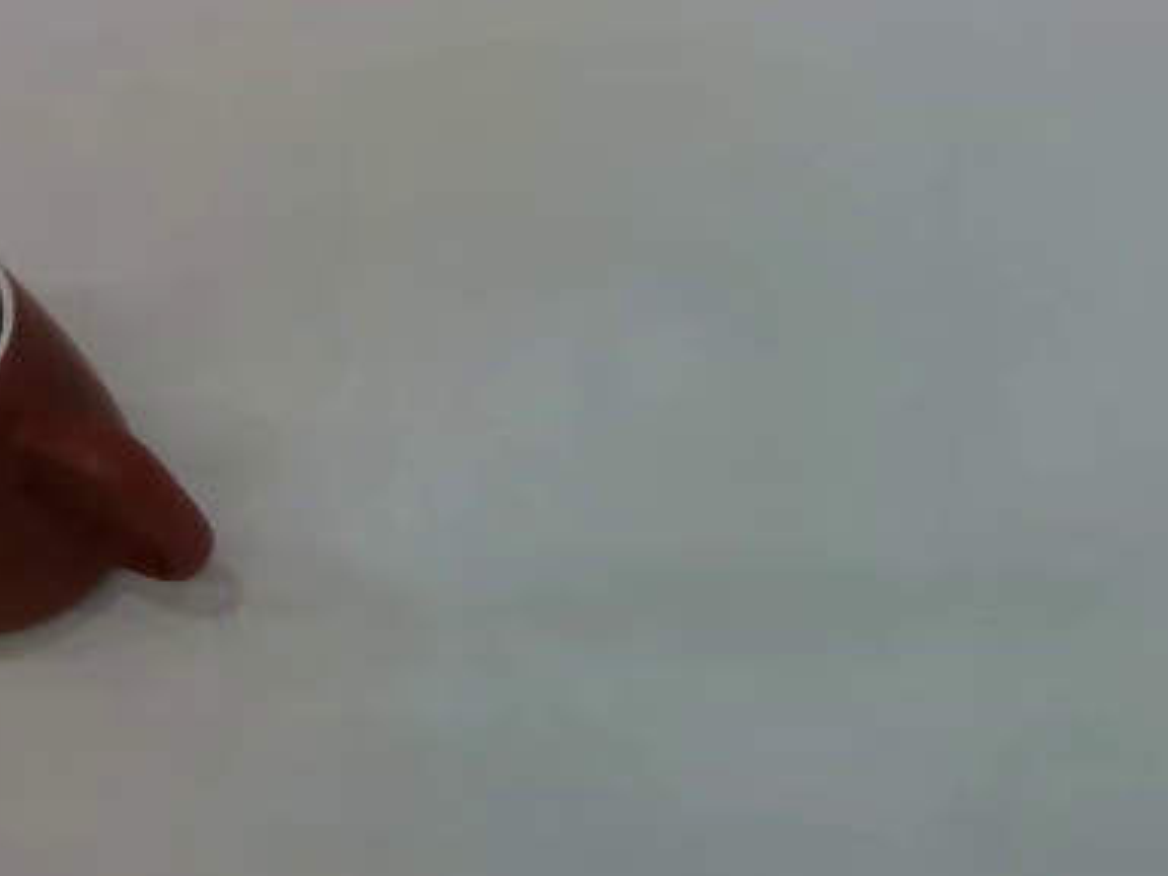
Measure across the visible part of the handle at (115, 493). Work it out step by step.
Real span ~ 2.4 cm
Opposite edges: (91, 519), (150, 458)
Span in pixels = sqrt((150 - 91)**2 + (519 - 458)**2) = 85 px
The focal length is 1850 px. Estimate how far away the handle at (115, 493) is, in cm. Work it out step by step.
Depth = focal length * real span / span in pixels = 1850 * 2.4 / 85 = 52.2 cm
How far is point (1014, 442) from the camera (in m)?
0.589
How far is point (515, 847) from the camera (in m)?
0.519
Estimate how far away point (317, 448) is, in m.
0.588
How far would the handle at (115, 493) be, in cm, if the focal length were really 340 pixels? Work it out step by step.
Depth = focal length * real span / span in pixels = 340 * 2.4 / 85 = 9.6 cm
